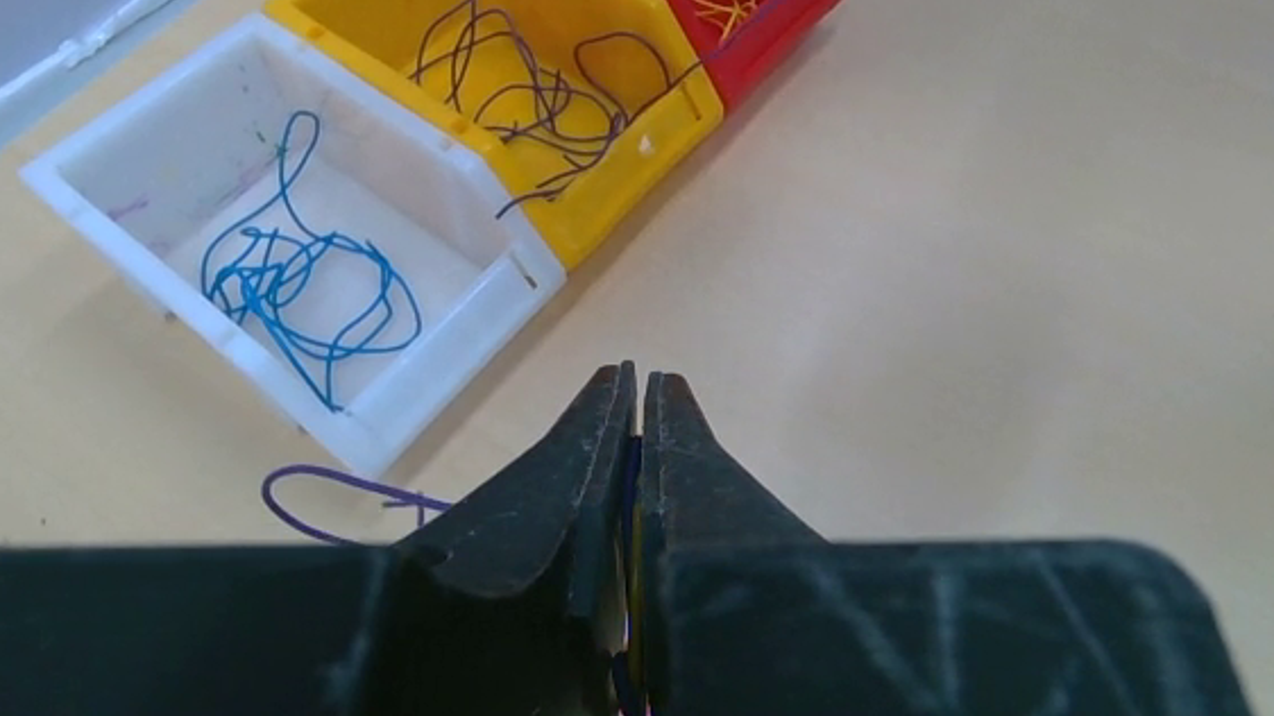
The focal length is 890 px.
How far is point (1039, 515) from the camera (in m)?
0.37
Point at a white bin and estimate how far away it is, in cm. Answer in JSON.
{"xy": [166, 168], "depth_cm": 39.0}
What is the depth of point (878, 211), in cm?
44.8
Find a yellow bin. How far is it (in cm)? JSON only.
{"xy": [388, 10], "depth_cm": 44.3}
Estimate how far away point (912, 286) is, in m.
0.43
